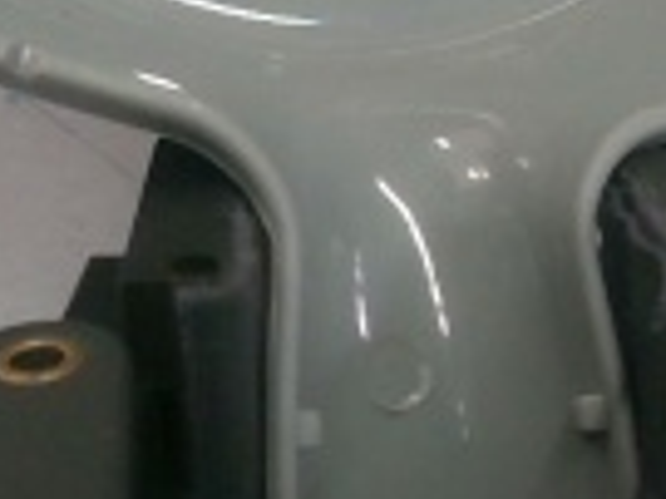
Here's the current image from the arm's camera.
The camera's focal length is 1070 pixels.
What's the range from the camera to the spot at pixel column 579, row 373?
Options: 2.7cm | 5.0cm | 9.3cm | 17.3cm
9.3cm
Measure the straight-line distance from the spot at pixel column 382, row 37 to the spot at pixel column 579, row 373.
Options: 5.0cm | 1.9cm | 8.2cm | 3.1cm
5.0cm
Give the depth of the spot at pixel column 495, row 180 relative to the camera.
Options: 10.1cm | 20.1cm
10.1cm
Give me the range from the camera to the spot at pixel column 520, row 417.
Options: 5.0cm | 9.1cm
9.1cm
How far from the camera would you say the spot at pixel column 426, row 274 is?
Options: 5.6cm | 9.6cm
9.6cm
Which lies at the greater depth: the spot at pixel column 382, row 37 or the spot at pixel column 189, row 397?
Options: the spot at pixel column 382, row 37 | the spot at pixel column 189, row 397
the spot at pixel column 382, row 37
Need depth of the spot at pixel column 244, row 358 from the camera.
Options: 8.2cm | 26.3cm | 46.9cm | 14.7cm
8.2cm
